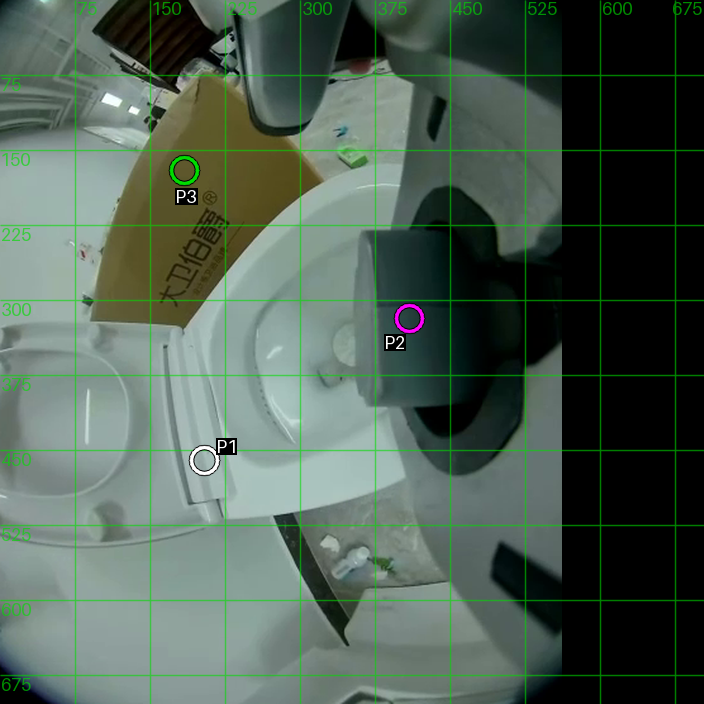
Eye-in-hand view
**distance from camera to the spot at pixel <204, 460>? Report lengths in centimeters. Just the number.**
27

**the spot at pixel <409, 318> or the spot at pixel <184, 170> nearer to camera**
spot at pixel <409, 318>

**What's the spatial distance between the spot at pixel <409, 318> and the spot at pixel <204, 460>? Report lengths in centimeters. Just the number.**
33

